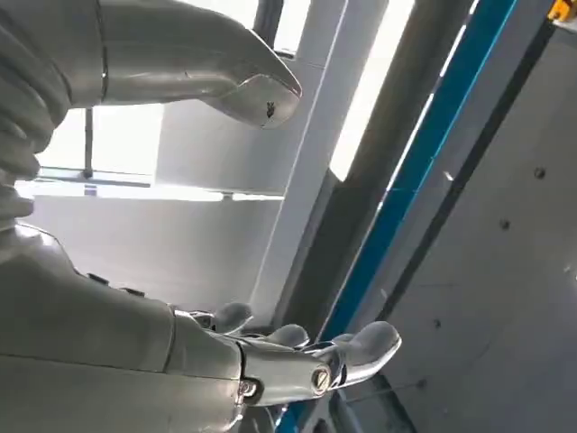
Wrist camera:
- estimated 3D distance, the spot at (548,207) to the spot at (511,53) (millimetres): 865
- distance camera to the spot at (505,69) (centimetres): 165.1
